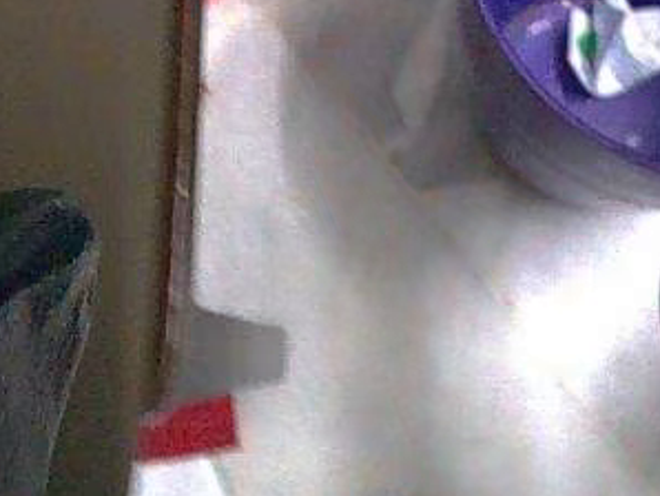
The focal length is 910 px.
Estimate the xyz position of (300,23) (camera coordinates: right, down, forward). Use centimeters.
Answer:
(-2.3, -17.2, 68.3)

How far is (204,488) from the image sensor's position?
64.6cm

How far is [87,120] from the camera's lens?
0.123 metres

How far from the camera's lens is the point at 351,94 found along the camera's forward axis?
0.676 m

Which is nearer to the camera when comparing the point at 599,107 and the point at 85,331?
the point at 85,331

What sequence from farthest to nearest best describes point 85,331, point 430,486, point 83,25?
point 430,486, point 83,25, point 85,331

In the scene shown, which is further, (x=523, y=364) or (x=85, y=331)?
(x=523, y=364)

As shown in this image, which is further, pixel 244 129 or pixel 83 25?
pixel 244 129

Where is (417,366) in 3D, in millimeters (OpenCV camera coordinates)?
(62, 84, 650)

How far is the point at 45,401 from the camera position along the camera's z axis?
0.288ft

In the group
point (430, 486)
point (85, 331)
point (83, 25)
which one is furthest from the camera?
point (430, 486)

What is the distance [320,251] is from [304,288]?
3.0 centimetres

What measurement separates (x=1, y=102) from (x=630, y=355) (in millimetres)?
595

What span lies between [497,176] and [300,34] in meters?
0.184

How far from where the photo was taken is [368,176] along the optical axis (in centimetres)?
66.8

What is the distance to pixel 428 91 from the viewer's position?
67.3 centimetres

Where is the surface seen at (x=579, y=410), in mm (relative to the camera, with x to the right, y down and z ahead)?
(174, 114, 640)

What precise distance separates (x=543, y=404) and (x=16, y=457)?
1.955 ft

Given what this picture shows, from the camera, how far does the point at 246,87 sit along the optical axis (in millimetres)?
680

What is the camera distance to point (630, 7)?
2.155 feet

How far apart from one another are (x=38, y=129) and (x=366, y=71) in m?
0.577

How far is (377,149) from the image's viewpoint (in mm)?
670
